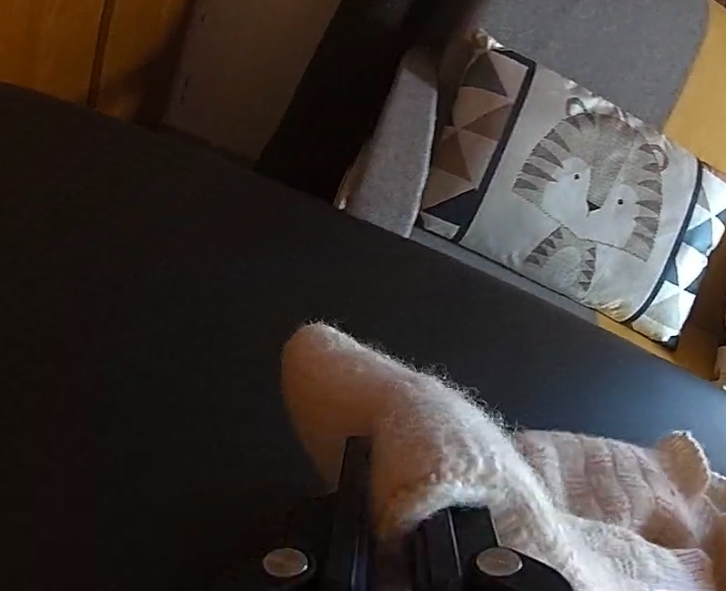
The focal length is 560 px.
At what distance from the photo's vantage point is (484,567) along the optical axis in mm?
75

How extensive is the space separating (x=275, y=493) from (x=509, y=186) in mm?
617

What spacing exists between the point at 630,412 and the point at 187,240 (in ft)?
1.090

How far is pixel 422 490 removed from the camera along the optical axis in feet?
0.310

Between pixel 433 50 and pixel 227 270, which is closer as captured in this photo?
pixel 227 270

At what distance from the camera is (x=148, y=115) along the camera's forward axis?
112.6cm

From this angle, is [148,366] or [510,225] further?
[510,225]

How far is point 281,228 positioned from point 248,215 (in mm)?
25

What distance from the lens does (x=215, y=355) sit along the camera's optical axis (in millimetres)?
282

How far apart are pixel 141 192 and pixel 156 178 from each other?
0.067 feet

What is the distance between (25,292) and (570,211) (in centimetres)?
70.2

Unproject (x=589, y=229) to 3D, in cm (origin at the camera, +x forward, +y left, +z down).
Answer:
(76.1, -33.1, -9.6)

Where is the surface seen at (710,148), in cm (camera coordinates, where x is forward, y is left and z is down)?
(81.0, -60.6, -25.8)

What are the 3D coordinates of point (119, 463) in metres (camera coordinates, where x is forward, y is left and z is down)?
(0.219, 0.107, 0.074)

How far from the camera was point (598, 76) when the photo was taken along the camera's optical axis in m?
0.796

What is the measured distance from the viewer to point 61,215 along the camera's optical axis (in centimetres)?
30.9

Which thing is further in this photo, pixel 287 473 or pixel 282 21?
pixel 282 21

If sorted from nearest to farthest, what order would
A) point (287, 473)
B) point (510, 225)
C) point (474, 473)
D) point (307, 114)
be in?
point (474, 473) < point (287, 473) < point (510, 225) < point (307, 114)

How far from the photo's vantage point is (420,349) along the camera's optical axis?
0.341 m

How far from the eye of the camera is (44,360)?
0.238 m

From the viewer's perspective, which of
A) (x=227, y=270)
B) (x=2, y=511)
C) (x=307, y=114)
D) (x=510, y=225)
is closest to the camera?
(x=2, y=511)

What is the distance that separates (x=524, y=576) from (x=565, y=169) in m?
0.758

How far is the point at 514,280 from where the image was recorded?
0.785 m
